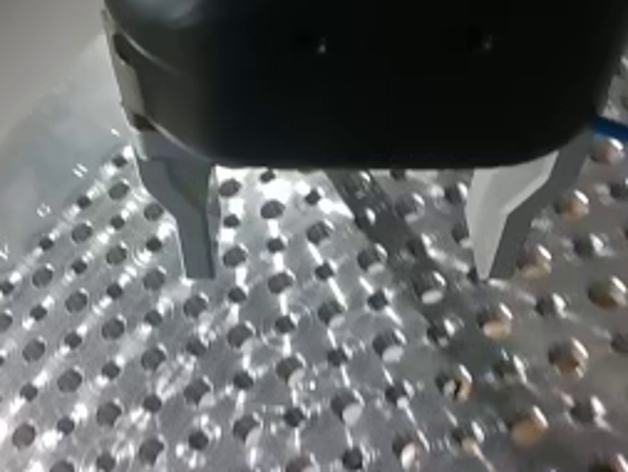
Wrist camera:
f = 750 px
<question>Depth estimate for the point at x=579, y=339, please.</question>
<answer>0.188 meters.</answer>
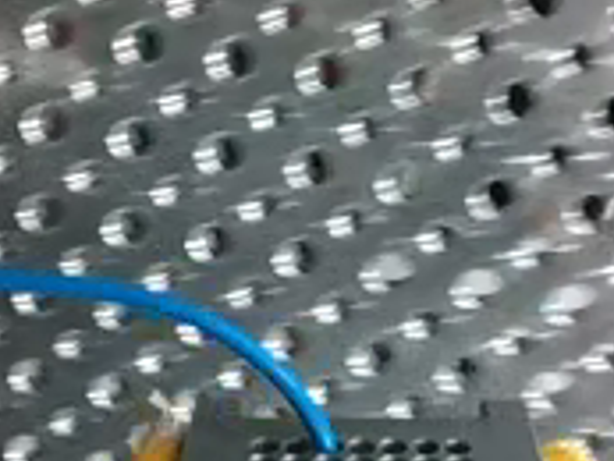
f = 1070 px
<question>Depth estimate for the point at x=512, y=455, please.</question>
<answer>0.110 meters.</answer>
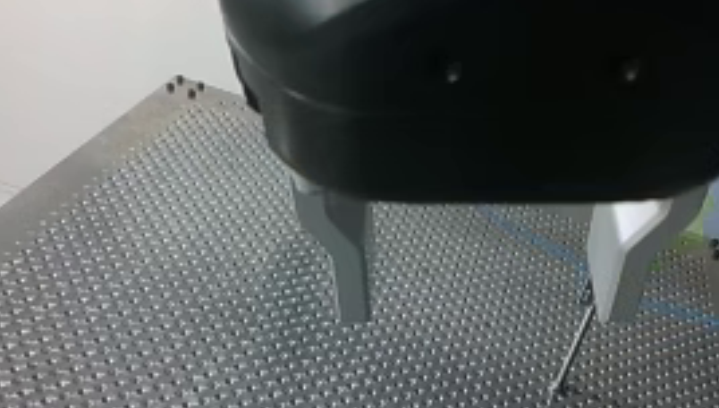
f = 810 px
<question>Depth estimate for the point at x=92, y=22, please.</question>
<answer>1.750 meters.</answer>
